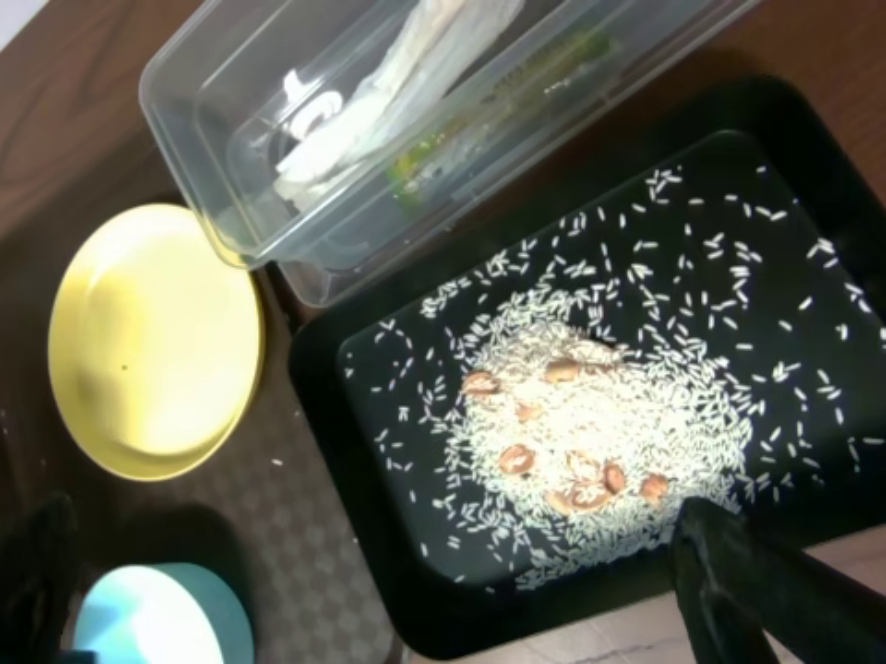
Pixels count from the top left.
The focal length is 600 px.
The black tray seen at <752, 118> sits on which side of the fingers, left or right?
I'm going with right.
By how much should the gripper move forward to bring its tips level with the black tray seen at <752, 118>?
Estimated 21.7 cm.
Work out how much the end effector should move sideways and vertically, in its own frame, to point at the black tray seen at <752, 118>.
Move 17.5 cm right and 4.6 cm up.
